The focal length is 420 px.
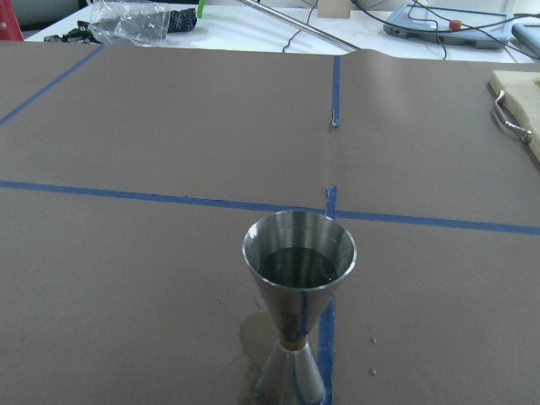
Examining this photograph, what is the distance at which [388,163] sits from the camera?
0.441 metres

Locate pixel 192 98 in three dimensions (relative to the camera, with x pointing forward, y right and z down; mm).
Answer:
(565, -103, -138)

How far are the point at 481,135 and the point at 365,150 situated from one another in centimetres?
14.1

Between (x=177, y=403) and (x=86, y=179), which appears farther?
(x=86, y=179)

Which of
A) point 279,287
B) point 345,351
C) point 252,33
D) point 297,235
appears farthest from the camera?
point 252,33

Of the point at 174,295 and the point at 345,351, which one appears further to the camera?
the point at 174,295

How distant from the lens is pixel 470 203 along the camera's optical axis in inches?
15.28

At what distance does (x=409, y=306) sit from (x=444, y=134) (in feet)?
0.863

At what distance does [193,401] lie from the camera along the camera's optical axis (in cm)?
24.3

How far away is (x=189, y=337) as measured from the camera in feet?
0.914

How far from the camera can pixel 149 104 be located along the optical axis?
554 mm

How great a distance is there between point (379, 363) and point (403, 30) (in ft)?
3.286

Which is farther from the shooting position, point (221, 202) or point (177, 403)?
point (221, 202)

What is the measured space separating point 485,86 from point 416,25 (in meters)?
0.554

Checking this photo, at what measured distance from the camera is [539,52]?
95.1 cm

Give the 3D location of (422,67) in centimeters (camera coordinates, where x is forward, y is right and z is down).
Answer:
(64.7, 23.2, -20.5)

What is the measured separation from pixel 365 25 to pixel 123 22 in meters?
0.629

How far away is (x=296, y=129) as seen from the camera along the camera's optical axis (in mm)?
499

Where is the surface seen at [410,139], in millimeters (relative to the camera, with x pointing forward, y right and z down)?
(481, 159, -72)

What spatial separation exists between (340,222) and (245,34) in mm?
878

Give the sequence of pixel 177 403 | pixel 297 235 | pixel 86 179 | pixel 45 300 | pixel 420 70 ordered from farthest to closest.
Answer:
pixel 420 70
pixel 86 179
pixel 45 300
pixel 177 403
pixel 297 235

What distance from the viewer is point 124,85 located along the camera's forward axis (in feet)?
1.974

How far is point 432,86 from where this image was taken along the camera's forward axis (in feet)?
1.944
